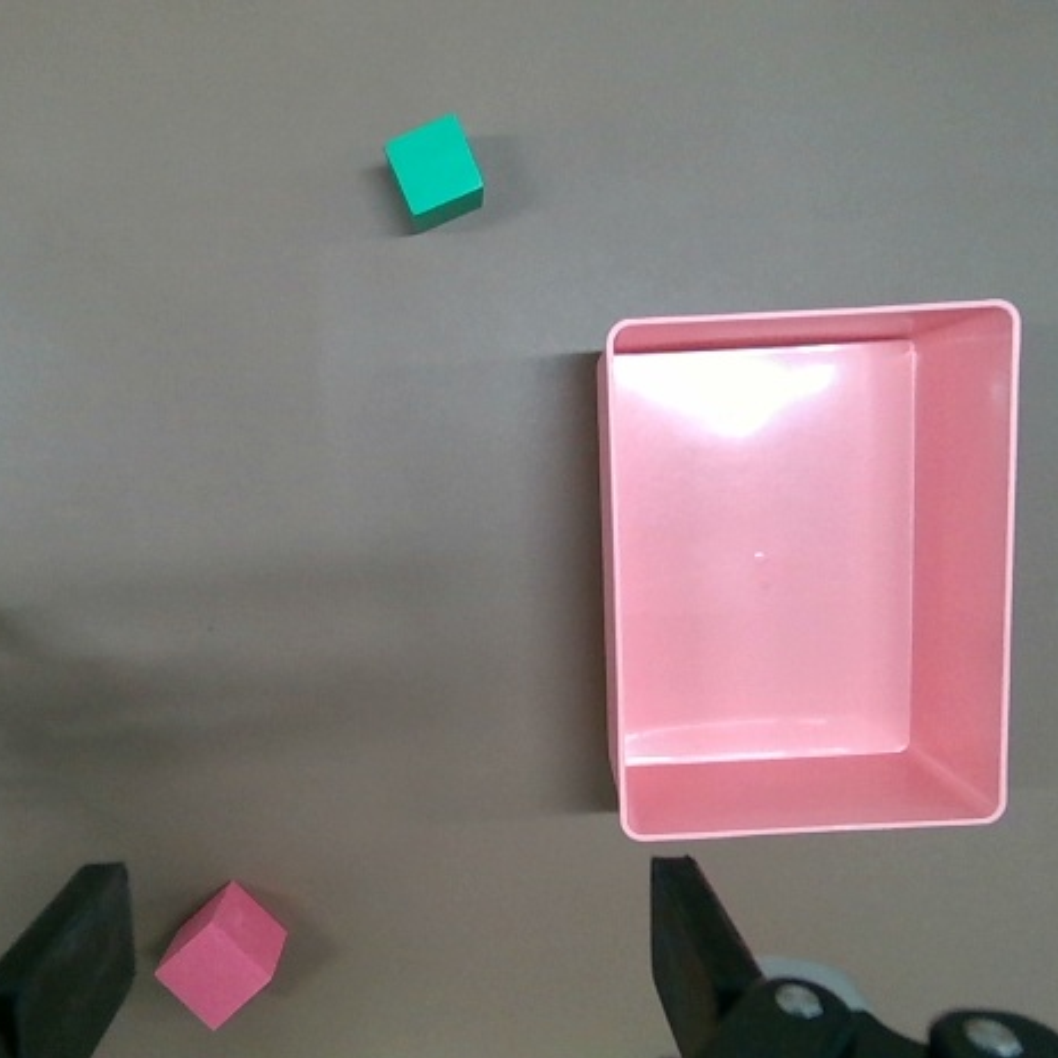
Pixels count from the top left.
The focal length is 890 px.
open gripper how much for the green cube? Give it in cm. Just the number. 5.5
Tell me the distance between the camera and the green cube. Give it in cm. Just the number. 56.4
